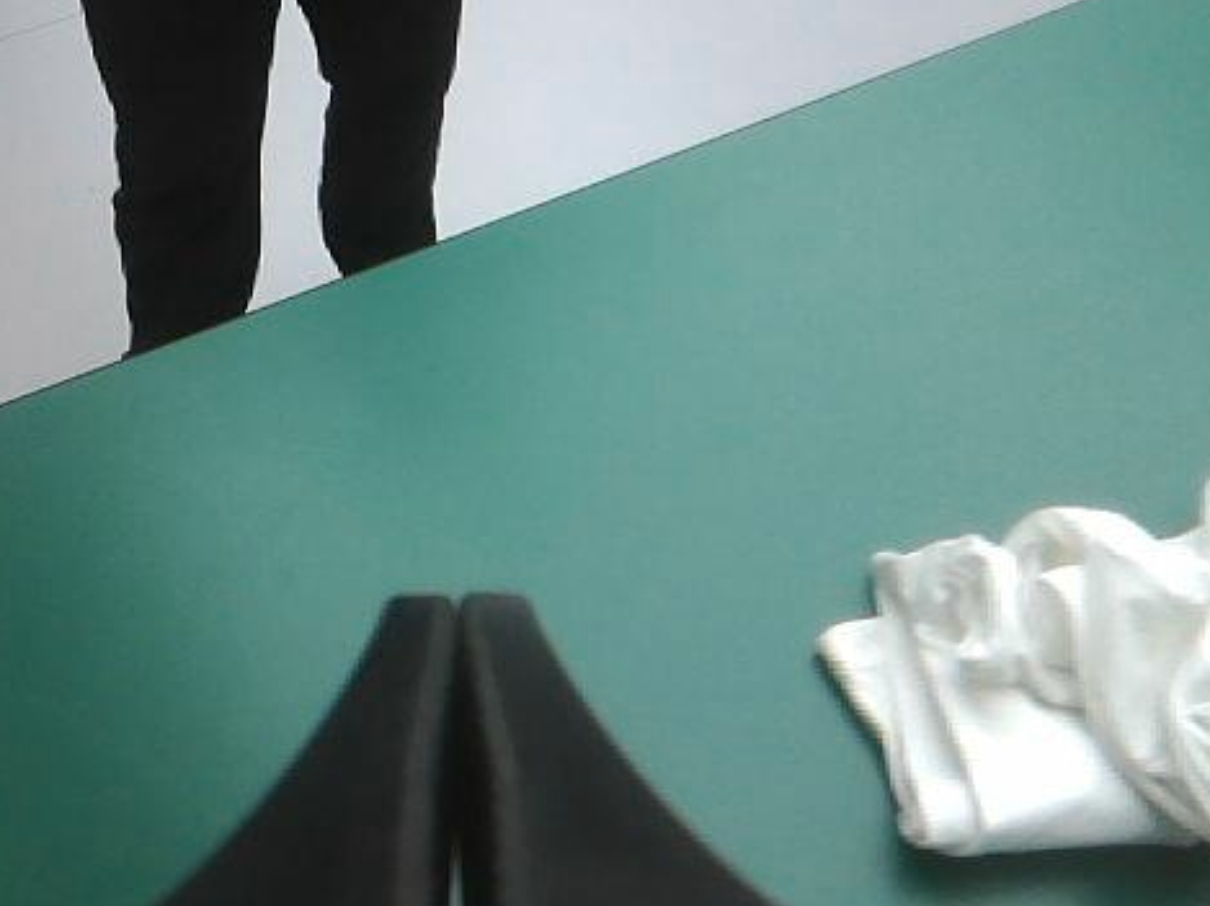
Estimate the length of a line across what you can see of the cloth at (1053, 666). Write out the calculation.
Real size ≈ 14.4 cm
Opposite edges: (1053, 509), (1053, 847)
Apparent size = 847 - 509 = 338 px
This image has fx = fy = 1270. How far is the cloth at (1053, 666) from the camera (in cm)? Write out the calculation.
Distance = focal length * real size / apparent size = 1270 * 14.4 / 338 = 54.1 cm
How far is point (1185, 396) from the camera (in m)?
0.642
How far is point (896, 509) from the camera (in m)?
0.614
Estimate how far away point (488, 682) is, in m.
0.097
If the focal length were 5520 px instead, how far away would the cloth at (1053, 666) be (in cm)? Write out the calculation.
Distance = focal length * real size / apparent size = 5520 * 14.4 / 338 = 235.2 cm
